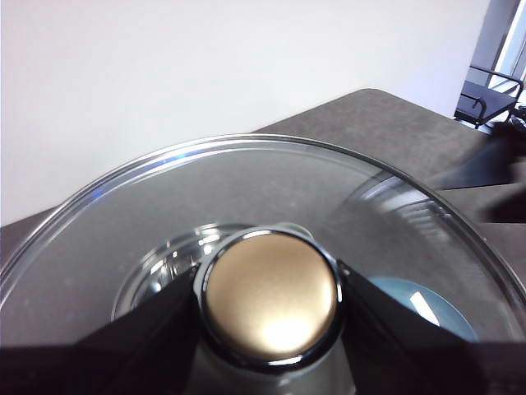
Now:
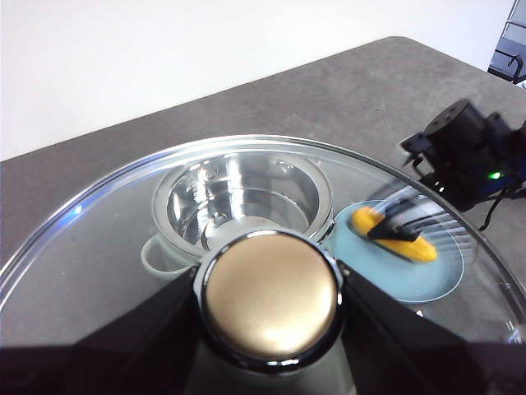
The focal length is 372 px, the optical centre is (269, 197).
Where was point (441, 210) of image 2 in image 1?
moved
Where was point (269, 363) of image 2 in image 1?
moved
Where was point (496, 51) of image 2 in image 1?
[461, 95]
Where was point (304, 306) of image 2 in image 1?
moved
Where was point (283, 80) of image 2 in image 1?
hidden
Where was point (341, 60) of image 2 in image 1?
[316, 116]
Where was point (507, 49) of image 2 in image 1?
[470, 92]
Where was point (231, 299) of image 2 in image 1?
moved
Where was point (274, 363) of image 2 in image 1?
moved
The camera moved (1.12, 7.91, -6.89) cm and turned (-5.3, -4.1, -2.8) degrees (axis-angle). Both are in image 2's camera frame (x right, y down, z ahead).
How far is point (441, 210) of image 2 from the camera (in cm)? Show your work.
In image 1: it moved, so can't triangulate
Depth ≈ 20.2 cm
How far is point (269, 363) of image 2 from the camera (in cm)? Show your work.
In image 1: it moved, so can't triangulate
Depth ≈ 8.8 cm
